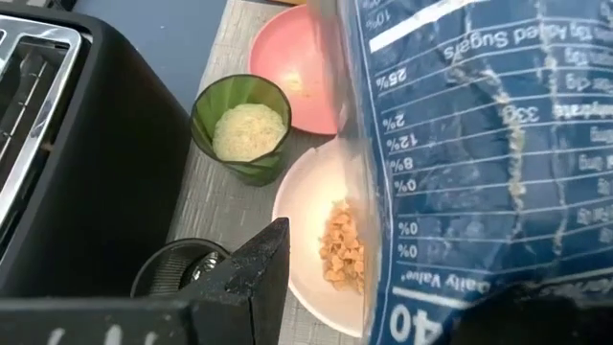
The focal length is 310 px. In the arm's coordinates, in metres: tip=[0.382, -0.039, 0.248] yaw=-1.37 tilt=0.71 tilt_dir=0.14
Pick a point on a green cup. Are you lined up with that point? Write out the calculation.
Green cup: pixel (242, 126)
Going straight down, the gripper lands at: (310, 268)
Gap right in the image ≈ -0.067 m
Gap up in the image ≈ 0.132 m
Image right, in the arm's axes = (cos(yaw), sin(yaw)) = (cos(-1.37), sin(-1.37)) = (0.199, -0.980)
Image up, in the arm's axes = (-sin(yaw), cos(yaw)) = (0.980, 0.199)
Move = gap right · image right + gap up · image up = -0.067 · (0.199, -0.980) + 0.132 · (0.980, 0.199) = (0.116, 0.092) m
Target = tip + move = (0.382, -0.039) + (0.116, 0.092) = (0.498, 0.053) m
Distance to move = √(0.116² + 0.092²) = 0.148 m
Lined up (within 0.02 m)? 0.148 ≥ 0.02, so no
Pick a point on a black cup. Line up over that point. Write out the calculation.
Black cup: pixel (171, 266)
Going straight down, the gripper lands at: (310, 268)
Gap right in the image ≈ -0.119 m
Gap up in the image ≈ 0.000 m
Image right, in the arm's axes = (cos(yaw), sin(yaw)) = (cos(-1.37), sin(-1.37)) = (0.199, -0.980)
Image up, in the arm's axes = (-sin(yaw), cos(yaw)) = (0.980, 0.199)
Move = gap right · image right + gap up · image up = -0.119 · (0.199, -0.980) + 0.000 · (0.980, 0.199) = (-0.024, 0.117) m
Target = tip + move = (0.382, -0.039) + (-0.024, 0.117) = (0.358, 0.078) m
Distance to move = √((-0.024)² + 0.117²) = 0.119 m
Already lined up (within 0.02 m)? 0.119 ≥ 0.02, so no
